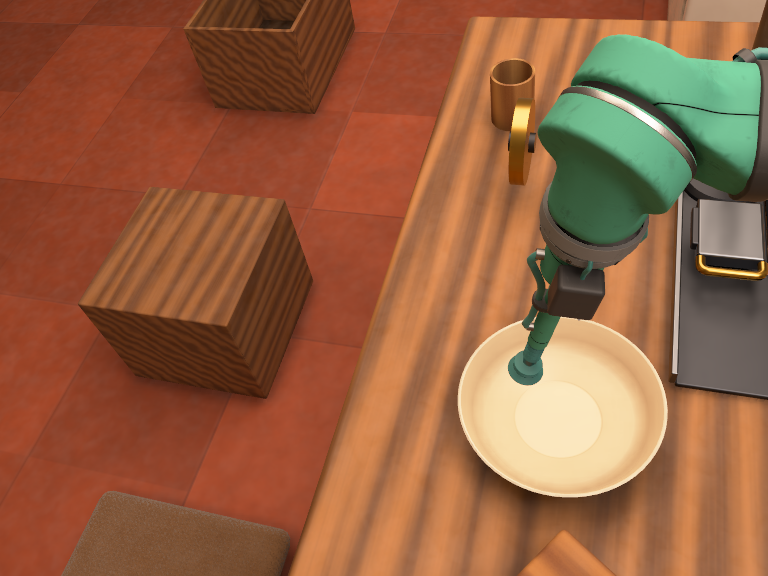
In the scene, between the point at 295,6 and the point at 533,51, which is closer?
the point at 533,51

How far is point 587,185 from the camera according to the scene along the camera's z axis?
0.416 metres

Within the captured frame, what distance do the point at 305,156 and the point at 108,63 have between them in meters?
1.184

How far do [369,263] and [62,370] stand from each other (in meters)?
0.972

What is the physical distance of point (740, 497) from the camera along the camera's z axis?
77.5cm

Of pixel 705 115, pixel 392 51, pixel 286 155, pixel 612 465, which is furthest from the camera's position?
pixel 392 51

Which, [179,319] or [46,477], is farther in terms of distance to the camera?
[46,477]

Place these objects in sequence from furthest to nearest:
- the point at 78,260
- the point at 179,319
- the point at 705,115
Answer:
the point at 78,260 > the point at 179,319 > the point at 705,115

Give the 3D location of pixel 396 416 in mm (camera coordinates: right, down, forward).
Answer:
(15, 159, 892)

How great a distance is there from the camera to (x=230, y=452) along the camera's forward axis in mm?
1903

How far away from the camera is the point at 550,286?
512 millimetres

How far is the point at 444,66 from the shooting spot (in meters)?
2.781

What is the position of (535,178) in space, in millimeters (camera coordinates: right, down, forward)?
(232, -168, 1105)

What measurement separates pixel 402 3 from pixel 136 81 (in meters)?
1.173

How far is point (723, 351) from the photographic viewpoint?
2.867ft

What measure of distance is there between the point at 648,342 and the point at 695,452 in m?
0.151

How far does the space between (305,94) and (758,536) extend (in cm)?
224.0

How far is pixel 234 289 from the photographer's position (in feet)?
5.804

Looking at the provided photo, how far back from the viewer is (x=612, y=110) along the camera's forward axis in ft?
1.230

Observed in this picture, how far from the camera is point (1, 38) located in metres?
3.393

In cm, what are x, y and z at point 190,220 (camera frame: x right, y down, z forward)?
(-52.1, -18.2, 193.9)

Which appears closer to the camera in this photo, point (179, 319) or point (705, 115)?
point (705, 115)

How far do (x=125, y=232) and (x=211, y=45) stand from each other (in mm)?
961
